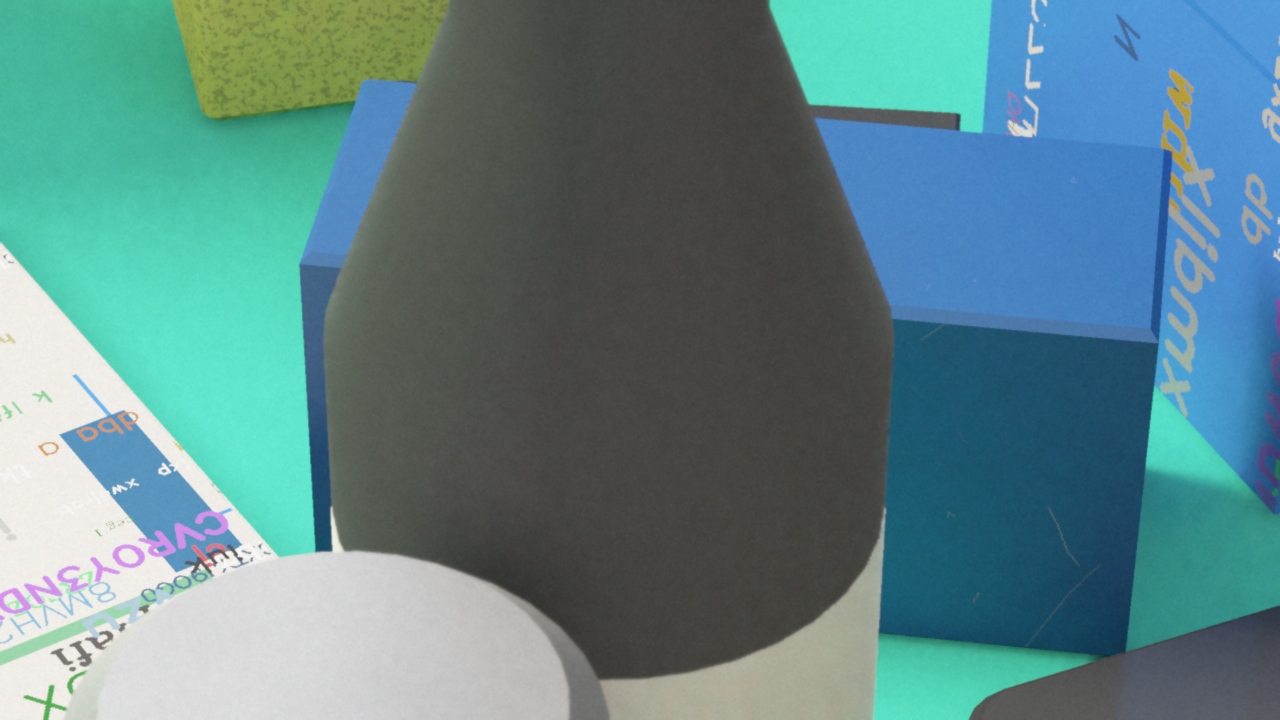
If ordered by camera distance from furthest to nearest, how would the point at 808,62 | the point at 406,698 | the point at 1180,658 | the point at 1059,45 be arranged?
the point at 808,62
the point at 1059,45
the point at 1180,658
the point at 406,698

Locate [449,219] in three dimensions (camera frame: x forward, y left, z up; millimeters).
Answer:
(405, 19, 14)

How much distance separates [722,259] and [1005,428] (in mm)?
175

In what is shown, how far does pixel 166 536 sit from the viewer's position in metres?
0.58

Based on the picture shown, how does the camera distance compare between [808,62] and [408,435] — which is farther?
[808,62]

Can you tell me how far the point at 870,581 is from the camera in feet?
1.44

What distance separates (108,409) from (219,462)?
0.03 metres

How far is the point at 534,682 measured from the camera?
0.39 meters

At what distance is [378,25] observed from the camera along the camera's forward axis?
695 millimetres

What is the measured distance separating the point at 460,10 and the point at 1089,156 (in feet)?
0.68

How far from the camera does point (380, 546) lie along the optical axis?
1.399 ft

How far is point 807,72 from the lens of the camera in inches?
28.12

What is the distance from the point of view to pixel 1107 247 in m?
0.57

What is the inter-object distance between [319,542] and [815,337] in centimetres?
20.3

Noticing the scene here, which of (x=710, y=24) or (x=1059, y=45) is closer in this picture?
(x=710, y=24)

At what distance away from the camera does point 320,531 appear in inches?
23.68

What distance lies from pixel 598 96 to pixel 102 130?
317 mm

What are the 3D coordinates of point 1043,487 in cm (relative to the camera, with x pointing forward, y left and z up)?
(57.7, -5.7, -1.8)

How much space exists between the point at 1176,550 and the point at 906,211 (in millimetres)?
74

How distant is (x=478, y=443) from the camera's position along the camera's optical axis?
0.41 m

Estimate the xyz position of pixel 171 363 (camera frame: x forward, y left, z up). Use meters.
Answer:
(0.649, 0.074, -0.001)

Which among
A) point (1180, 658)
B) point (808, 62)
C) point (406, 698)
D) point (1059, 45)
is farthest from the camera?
point (808, 62)

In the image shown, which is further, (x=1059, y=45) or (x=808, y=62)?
(x=808, y=62)
